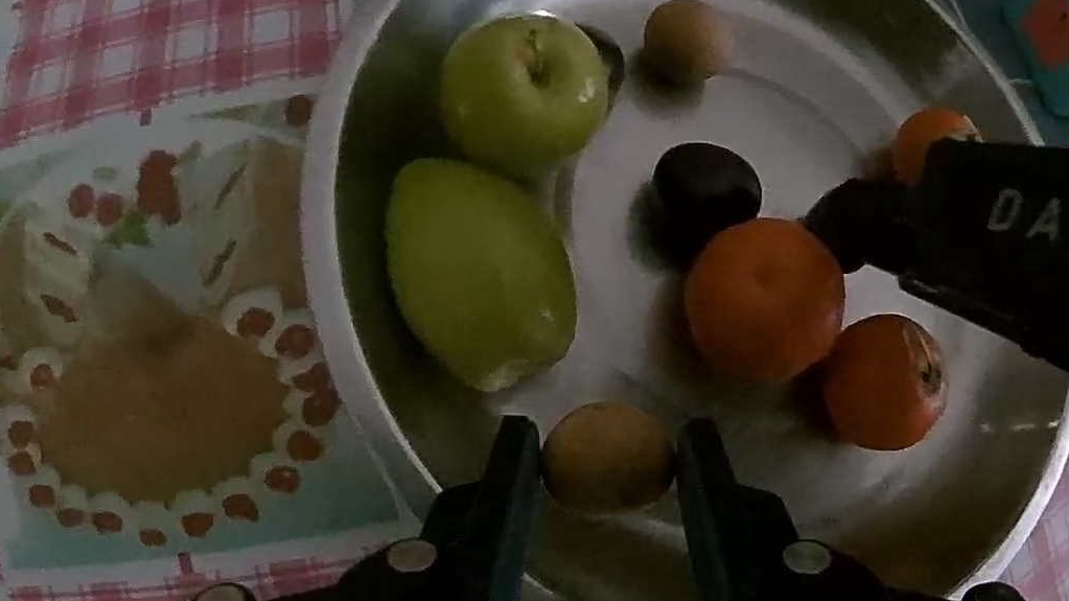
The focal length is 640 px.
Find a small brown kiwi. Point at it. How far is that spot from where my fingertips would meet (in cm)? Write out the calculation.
Where the fingertips would meet: at (599, 433), depth ≈ 13.1 cm
Small brown kiwi: at (609, 456), depth ≈ 11.2 cm
Ahead = object depth - fingertip depth = 11.2 - 13.1 = -1.9 cm
Right of the fingertips ≈ 0.2 cm
Down from the fingertips ≈ -0.1 cm
Total distance = √(ahead² + right² + down²) = √((-1.9)² + 0.2² + (-0.1)²) = 1.9 cm
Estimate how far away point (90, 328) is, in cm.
12.5
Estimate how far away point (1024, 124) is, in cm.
19.1
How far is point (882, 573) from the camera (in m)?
0.141
